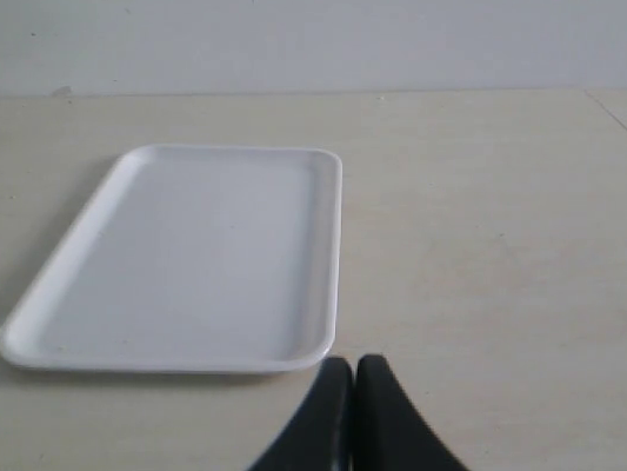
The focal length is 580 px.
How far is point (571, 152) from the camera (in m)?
0.57
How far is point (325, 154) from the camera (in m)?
0.53
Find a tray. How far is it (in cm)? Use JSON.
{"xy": [194, 264], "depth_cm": 40.9}
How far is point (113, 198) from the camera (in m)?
0.47
